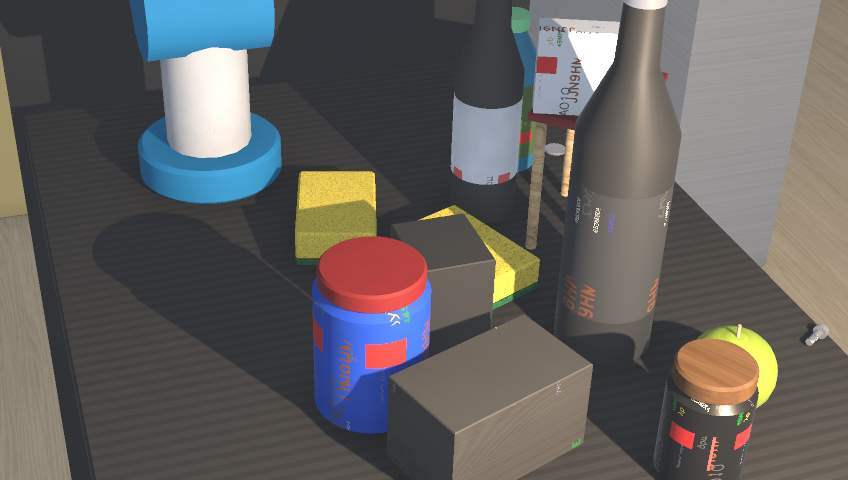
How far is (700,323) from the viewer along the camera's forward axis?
1.04m

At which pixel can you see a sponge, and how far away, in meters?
[332,211], 1.109 meters

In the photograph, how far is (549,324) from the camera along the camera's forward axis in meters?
1.04

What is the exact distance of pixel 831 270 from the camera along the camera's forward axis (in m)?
2.39

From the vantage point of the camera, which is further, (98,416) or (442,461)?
(98,416)

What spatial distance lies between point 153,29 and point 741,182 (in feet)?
4.66

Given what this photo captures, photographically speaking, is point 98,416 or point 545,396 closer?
point 545,396

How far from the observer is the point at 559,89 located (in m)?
1.03

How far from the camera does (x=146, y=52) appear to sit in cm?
110.8

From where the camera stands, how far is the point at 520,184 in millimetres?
1221

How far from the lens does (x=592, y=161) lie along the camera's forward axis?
909 mm

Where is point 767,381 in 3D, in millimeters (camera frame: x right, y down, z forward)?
(245, 101, 919)

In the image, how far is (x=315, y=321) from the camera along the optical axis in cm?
89.1

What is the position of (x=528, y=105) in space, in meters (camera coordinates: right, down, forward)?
(0.098, -0.126, 1.204)

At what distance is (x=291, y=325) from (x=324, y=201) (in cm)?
14.2

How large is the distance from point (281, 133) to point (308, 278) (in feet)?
0.84

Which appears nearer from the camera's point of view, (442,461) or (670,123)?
(442,461)

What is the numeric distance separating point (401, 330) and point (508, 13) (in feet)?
1.09
